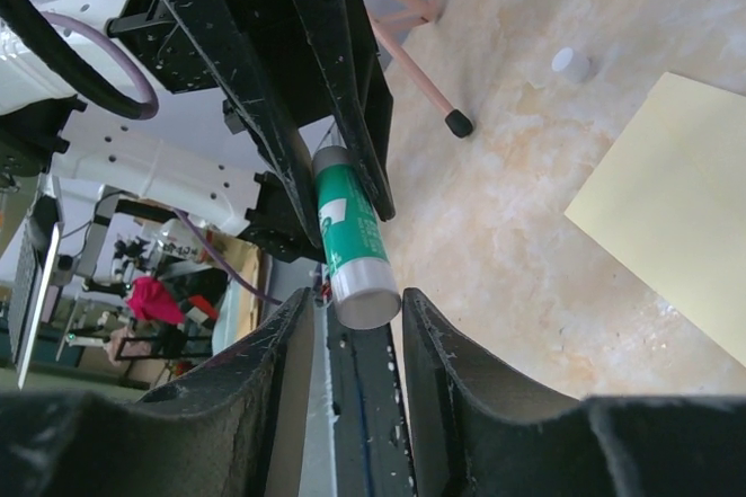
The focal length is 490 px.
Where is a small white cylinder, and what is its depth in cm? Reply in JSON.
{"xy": [569, 63], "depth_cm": 36.1}
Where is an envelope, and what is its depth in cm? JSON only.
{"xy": [711, 203], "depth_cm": 25.8}
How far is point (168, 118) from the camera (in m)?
0.808
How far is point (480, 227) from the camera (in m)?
0.424
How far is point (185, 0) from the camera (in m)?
0.167
